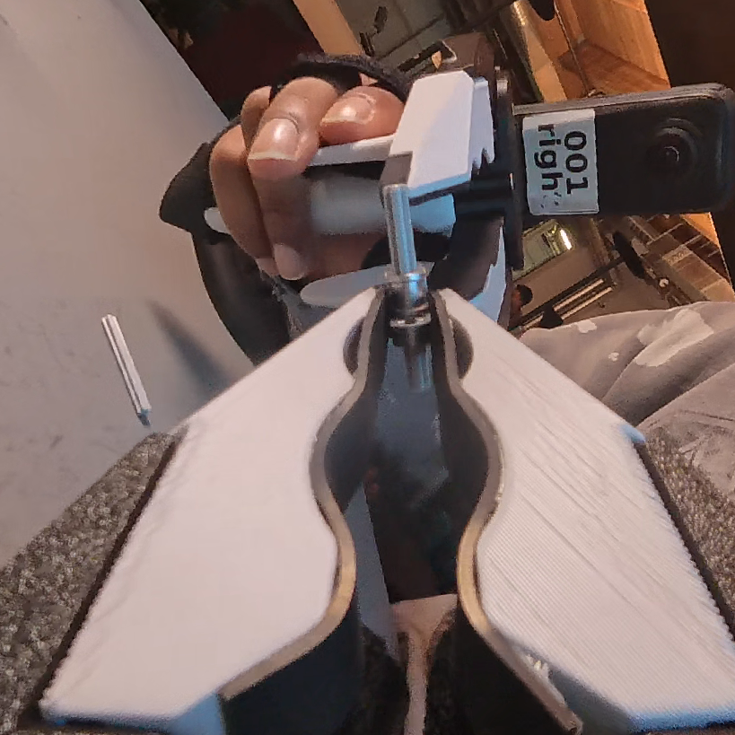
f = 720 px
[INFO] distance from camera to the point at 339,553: 80 millimeters
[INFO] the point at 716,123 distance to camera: 248 millimeters
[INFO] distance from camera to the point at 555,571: 76 millimeters
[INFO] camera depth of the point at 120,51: 476 millimeters
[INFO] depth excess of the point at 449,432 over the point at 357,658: 27 millimeters
